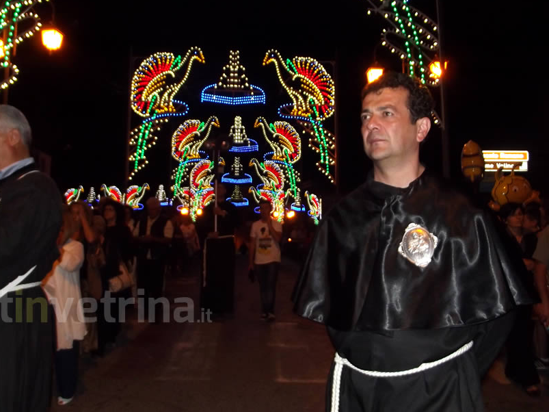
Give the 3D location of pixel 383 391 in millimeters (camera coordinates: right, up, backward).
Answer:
(422, -717, -2355)

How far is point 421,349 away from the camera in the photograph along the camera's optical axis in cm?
234

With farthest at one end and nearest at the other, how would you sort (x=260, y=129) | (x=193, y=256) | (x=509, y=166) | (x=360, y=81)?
(x=260, y=129)
(x=193, y=256)
(x=360, y=81)
(x=509, y=166)

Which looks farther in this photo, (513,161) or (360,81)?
(360,81)

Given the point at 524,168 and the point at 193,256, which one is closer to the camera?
the point at 524,168

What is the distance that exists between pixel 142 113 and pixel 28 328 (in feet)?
49.3

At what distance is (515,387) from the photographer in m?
6.57

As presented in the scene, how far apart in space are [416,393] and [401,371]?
0.30ft

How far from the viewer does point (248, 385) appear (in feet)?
20.9

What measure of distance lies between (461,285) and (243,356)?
5765 millimetres

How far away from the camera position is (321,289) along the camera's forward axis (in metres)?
2.60

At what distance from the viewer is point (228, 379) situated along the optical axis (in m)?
6.60

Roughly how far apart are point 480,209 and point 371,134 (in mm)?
549

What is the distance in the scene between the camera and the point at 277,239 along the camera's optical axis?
35.2 ft

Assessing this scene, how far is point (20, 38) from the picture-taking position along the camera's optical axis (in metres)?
9.65

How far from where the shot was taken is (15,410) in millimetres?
2859

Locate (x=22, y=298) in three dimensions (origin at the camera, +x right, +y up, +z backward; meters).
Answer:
(-1.26, -0.46, -3.00)

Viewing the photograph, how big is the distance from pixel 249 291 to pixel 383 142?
13.0 metres

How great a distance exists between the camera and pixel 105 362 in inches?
293

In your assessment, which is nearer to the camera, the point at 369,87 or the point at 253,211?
the point at 369,87

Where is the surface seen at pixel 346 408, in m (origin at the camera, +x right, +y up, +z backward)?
(0.29, -0.82, -2.46)

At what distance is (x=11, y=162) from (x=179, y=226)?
16513mm

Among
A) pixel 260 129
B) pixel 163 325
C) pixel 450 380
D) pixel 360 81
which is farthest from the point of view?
pixel 260 129
